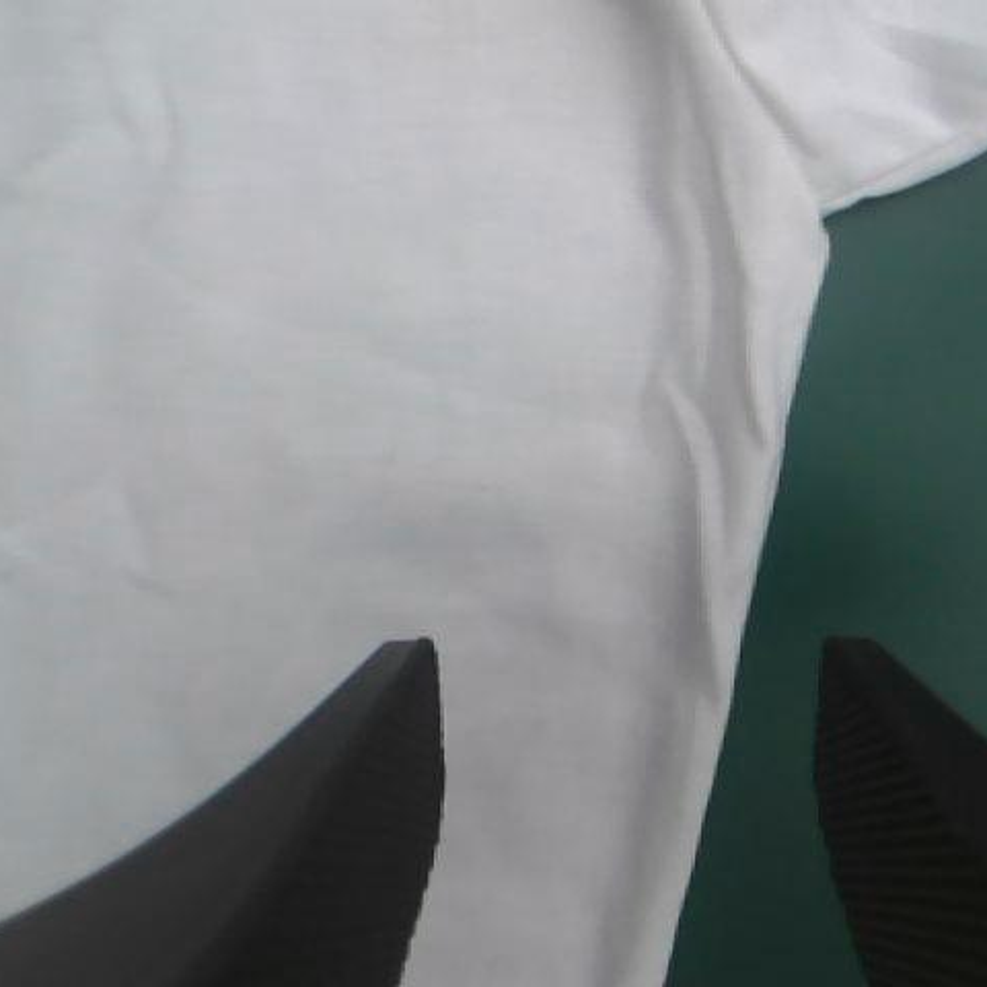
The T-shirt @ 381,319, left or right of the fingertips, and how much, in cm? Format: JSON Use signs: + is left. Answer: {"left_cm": 4.1}
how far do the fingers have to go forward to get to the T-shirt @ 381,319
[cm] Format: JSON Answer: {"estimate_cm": 7.0}
